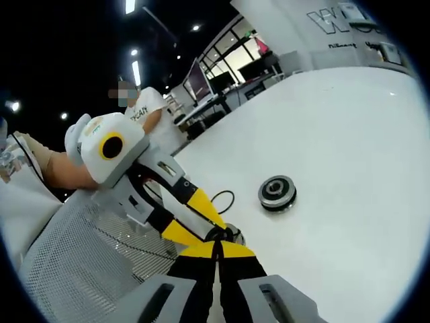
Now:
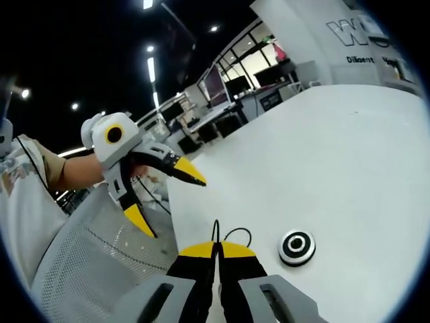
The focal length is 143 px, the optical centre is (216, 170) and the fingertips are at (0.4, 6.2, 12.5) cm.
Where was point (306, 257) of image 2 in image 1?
[287, 198]
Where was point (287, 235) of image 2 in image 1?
[266, 182]
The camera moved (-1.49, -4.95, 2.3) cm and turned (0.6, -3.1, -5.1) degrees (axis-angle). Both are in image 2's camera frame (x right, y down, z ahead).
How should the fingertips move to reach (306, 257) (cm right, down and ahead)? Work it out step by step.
Same point in image 1: (287, 198)
Lens distortion: too large to triangulate
Depth ≈ 10.0 cm
Right of the camera ≈ 8.8 cm
Down from the camera ≈ 8.4 cm
Offset = (right, down, depth) - fingertips = (8.8, 8.4, 10.0) - (0.4, 6.2, 12.5) = (8.4, 2.2, -2.5) cm
Would the fingertips close on that exact spot? no
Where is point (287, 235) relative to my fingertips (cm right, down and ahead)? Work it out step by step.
Same point in image 1: (266, 182)
Lens distortion: too large to triangulate
Depth ≈ 13.2 cm
Right of the camera ≈ 7.9 cm
Down from the camera ≈ 7.2 cm
Offset = (right, down, depth) - fingertips = (7.9, 7.2, 13.2) - (0.4, 6.2, 12.5) = (7.5, 1.0, 0.7) cm
Would the fingertips close on that exact spot? no
